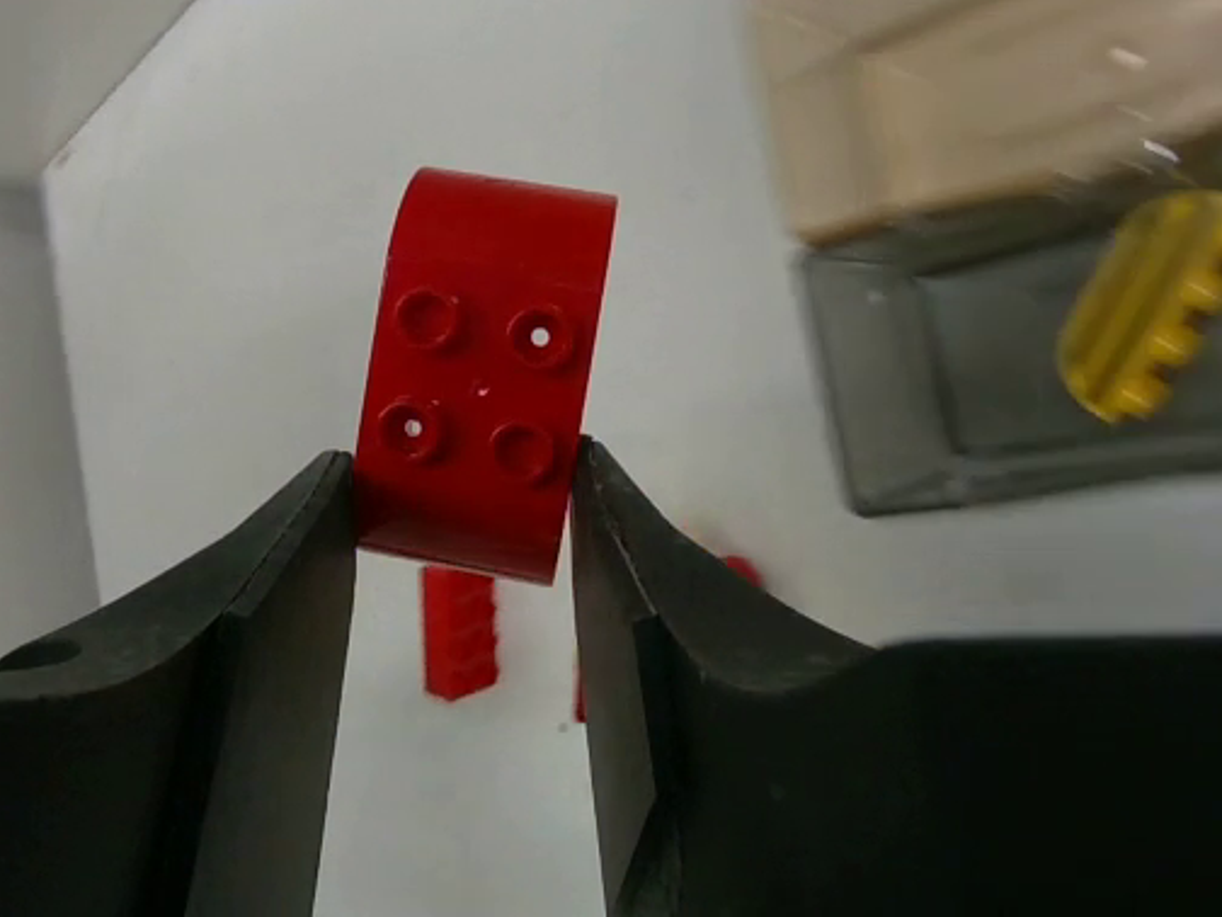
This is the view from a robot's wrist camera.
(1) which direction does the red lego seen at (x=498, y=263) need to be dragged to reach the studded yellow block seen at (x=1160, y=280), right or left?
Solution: right
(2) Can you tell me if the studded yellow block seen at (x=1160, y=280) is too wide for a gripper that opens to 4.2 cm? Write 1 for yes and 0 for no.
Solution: 0
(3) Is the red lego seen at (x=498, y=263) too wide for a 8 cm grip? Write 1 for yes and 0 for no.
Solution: 0
